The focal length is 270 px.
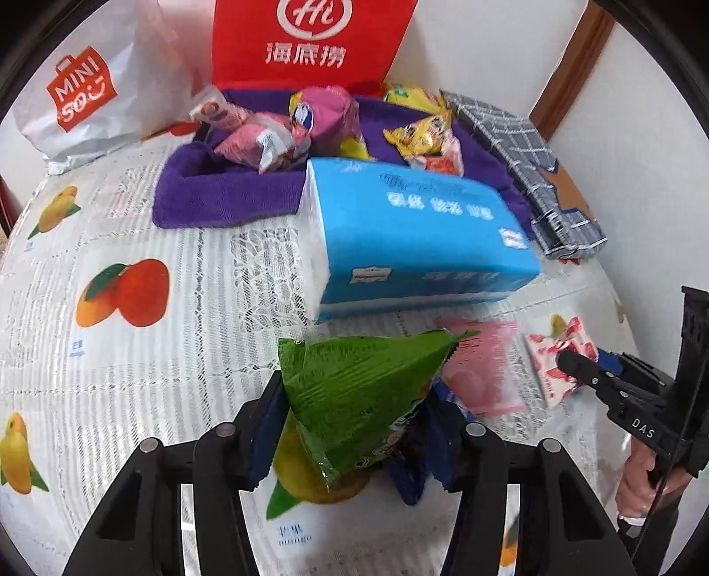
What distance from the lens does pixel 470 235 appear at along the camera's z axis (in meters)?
0.143

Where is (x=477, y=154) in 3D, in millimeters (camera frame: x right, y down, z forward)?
(163, -195, 278)

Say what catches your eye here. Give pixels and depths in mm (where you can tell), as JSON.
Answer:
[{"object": "pink packet", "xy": [482, 377], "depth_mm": 140}, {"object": "green snack packet", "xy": [364, 390], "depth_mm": 87}, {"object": "white shopping bag", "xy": [89, 97]}, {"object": "purple towel", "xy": [221, 195], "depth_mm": 154}, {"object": "red paper bag", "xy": [306, 40]}, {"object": "blue tissue pack", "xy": [411, 234], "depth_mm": 130}]

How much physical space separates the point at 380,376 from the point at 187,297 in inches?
5.08

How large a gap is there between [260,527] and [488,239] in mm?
203

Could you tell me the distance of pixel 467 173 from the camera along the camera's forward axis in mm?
287

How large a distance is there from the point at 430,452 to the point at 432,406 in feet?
0.056

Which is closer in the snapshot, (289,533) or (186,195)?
(289,533)

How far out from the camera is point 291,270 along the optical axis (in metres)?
0.172

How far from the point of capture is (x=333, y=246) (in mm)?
118

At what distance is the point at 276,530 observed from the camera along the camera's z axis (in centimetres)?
9.7

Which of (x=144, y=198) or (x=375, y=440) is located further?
(x=144, y=198)

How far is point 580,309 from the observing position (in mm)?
242

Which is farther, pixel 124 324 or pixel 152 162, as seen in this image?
pixel 152 162

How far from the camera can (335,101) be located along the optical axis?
172 millimetres

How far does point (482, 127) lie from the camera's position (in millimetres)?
285

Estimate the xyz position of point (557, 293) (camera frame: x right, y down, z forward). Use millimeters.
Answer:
(234, -17, 240)
